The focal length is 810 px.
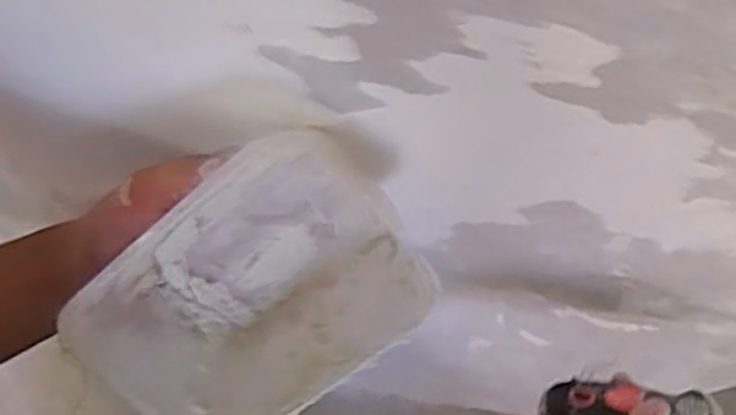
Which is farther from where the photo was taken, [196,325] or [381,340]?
[196,325]

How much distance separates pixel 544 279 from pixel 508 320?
0.126 meters

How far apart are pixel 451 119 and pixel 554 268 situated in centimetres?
20.5

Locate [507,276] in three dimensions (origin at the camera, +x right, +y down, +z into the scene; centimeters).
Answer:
(10.1, 4.9, 58.2)

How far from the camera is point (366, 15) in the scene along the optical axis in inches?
12.37

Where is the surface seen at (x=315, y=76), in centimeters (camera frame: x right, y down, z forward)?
(-2.4, -5.9, 36.7)

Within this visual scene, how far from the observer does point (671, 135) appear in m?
0.350

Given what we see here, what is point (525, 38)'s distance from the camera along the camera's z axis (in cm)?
30.6

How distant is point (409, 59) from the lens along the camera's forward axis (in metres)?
0.337

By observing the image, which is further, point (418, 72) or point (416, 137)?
point (416, 137)

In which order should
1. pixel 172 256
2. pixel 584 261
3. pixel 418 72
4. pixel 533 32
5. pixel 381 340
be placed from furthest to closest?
pixel 584 261 > pixel 172 256 > pixel 381 340 > pixel 418 72 > pixel 533 32

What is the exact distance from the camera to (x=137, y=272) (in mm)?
456

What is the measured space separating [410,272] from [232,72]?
132 millimetres

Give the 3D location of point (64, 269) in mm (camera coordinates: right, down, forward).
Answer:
(-173, 36, 468)

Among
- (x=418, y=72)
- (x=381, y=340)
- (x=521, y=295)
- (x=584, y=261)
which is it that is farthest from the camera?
(x=521, y=295)

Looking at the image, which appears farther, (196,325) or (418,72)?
(196,325)

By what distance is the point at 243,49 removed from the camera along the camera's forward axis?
0.358m

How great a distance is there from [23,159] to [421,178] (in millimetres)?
302

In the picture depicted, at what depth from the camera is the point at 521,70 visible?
327 millimetres

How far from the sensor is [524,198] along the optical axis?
1.475 feet

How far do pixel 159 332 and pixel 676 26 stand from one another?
311 mm

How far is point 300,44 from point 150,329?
0.193 metres

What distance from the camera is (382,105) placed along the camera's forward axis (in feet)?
1.253
